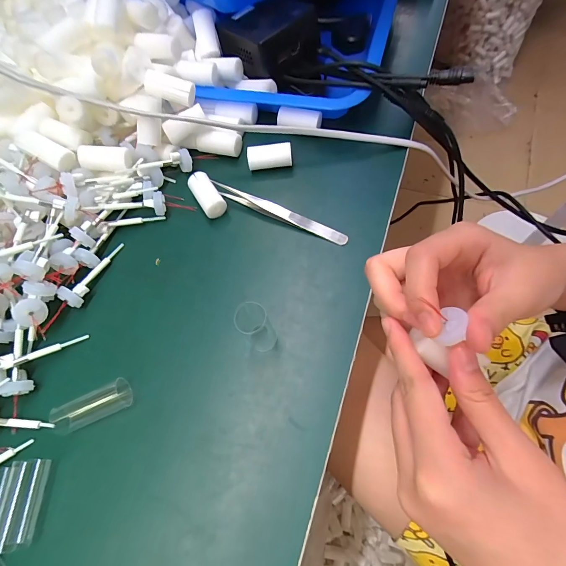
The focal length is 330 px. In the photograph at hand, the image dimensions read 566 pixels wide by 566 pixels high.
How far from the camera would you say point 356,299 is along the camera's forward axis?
254 millimetres

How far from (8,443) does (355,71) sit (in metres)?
0.40

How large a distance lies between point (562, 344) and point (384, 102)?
0.25m

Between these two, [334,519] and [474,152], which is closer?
[334,519]

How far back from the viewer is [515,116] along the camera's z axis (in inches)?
50.64

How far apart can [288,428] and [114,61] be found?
1.059ft

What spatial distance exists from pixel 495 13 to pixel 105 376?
172.6cm

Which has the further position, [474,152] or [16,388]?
[474,152]

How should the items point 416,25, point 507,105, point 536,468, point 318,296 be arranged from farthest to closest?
point 507,105 > point 416,25 > point 318,296 > point 536,468

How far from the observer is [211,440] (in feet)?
0.74

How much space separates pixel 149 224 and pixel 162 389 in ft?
0.48

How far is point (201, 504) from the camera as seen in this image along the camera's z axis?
214 mm

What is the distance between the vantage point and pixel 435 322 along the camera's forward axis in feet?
0.53

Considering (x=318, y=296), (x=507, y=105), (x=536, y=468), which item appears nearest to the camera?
(x=536, y=468)

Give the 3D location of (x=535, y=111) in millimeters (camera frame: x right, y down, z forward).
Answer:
(1000, -679, 1325)

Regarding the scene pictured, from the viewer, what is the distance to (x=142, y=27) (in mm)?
307

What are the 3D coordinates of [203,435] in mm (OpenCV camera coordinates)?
(-54, 104, 228)

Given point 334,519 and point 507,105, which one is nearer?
point 334,519

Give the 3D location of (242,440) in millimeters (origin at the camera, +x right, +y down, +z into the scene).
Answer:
(-27, 106, 225)

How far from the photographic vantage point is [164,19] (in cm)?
31.8

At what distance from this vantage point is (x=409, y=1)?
1.532 feet

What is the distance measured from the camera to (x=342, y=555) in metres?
0.65

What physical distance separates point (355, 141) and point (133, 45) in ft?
0.72
